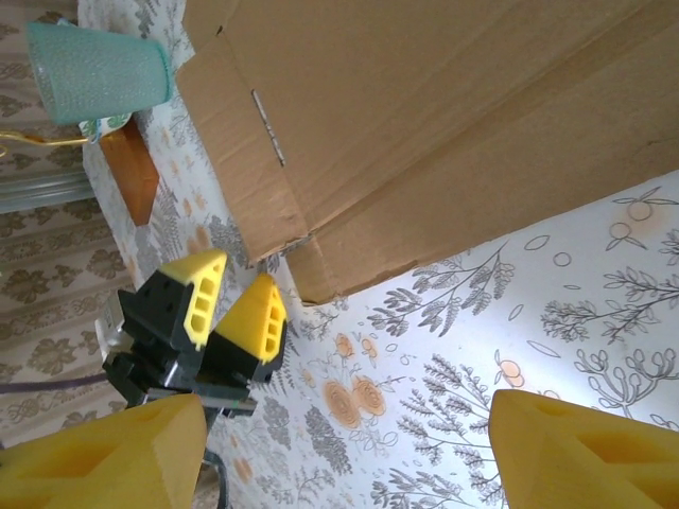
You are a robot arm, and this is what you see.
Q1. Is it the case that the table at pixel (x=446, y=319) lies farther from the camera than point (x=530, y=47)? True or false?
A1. true

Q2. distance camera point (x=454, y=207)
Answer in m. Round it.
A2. ~0.19 metres

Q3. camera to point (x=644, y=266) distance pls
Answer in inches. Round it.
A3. ~5 inches

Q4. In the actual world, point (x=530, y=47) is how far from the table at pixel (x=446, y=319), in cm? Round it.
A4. ~13 centimetres

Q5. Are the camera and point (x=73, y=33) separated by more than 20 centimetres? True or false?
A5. true

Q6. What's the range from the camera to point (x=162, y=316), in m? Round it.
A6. ~0.24 metres

